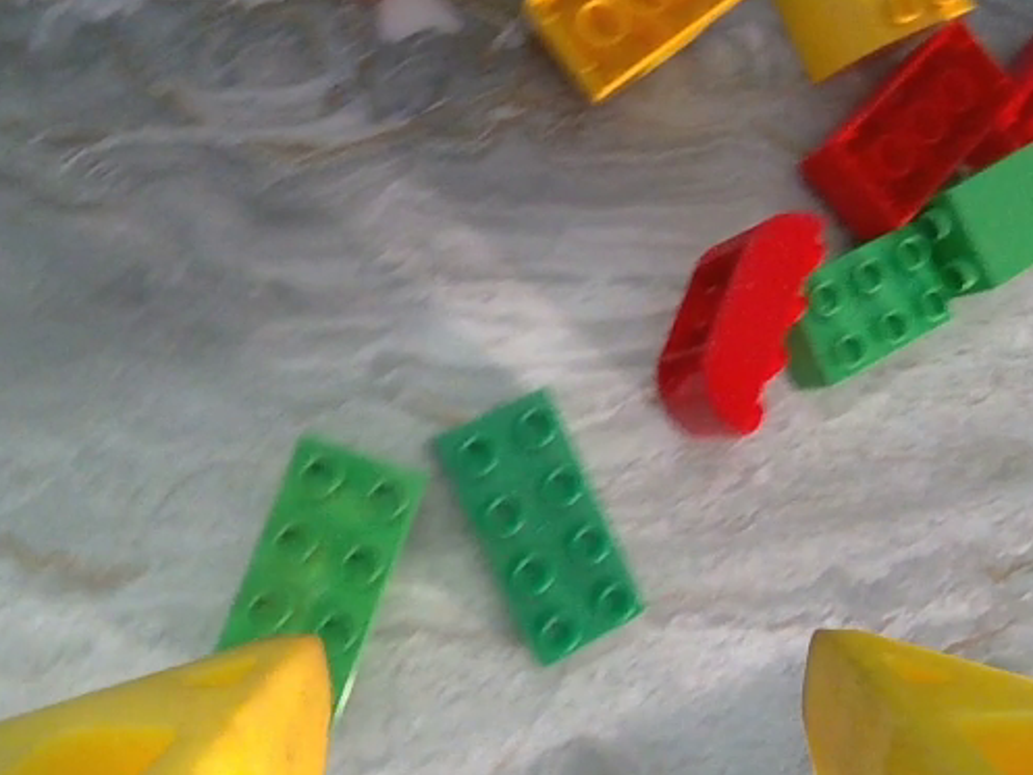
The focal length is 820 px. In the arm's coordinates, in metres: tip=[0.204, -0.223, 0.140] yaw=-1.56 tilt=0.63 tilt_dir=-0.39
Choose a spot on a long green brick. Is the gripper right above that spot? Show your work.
Long green brick: at (512, 466)
Where the gripper would land: (429, 566)
Offset right in the picture ≈ 0.017 m
Offset up in the picture ≈ 0.026 m
Picture right, in the arm's axes = (cos(yaw), sin(yaw)) = (cos(-1.56), sin(-1.56)) = (0.011, -1.000)
Picture up, in the arm's axes = (-sin(yaw), cos(yaw)) = (1.000, 0.011)
Move = offset right × picture right + offset up × picture up = 0.017 × (0.011, -1.000) + 0.026 × (1.000, 0.011) = (0.026, -0.017) m
Goal = tip + move = (0.204, -0.223) + (0.026, -0.017) = (0.230, -0.240) m
Distance to move = √(0.026² + (-0.017)²) = 0.031 m
Lined up (within 0.02 m)? 0.031 ≥ 0.02, so no
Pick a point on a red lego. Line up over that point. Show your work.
Red lego: at (743, 304)
Where the gripper would land: (429, 566)
Offset right in the picture ≈ 0.075 m
Offset up in the picture ≈ 0.067 m
Picture right, in the arm's axes = (cos(yaw), sin(yaw)) = (cos(-1.56), sin(-1.56)) = (0.011, -1.000)
Picture up, in the arm's axes = (-sin(yaw), cos(yaw)) = (1.000, 0.011)
Move = offset right × picture right + offset up × picture up = 0.075 × (0.011, -1.000) + 0.067 × (1.000, 0.011) = (0.068, -0.074) m
Goal = tip + move = (0.204, -0.223) + (0.068, -0.074) = (0.272, -0.297) m
Distance to move = √(0.068² + (-0.074)²) = 0.100 m
Lined up already (within 0.02 m)? 0.100 ≥ 0.02, so no
